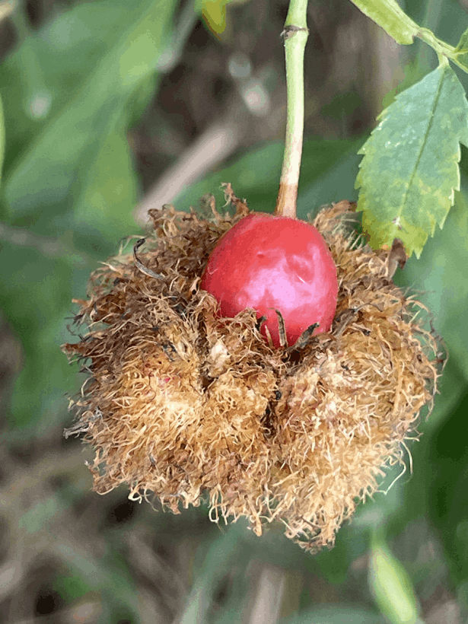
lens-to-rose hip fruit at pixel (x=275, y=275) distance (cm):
10
